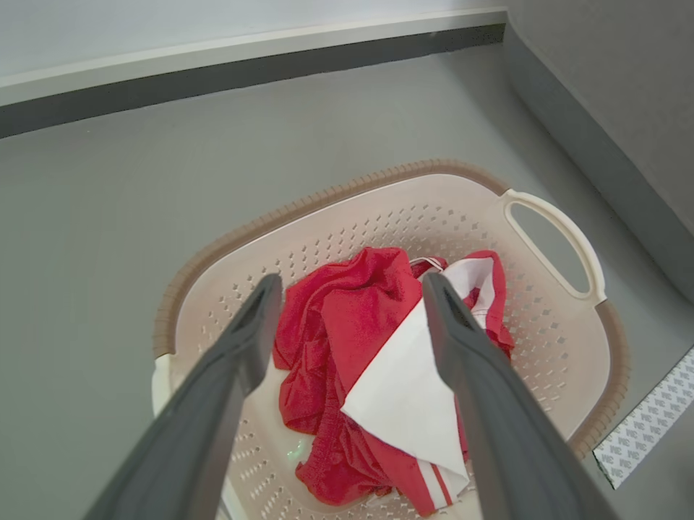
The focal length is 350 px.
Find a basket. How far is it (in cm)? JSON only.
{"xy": [429, 206], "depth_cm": 30.7}
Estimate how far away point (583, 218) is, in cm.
47.2
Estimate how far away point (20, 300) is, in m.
0.290
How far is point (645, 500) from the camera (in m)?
0.332
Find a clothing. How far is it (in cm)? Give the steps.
Position in the image: (352, 305)
Edges: (354, 257), (379, 493)
Size in pixels = sqrt((379 - 354)^2 + (493 - 257)^2) = 237 px
Physical size ≈ 19.1 cm
Depth = focal length * physical size / size in pixels = 350 * 19.1 / 237 = 28.2 cm
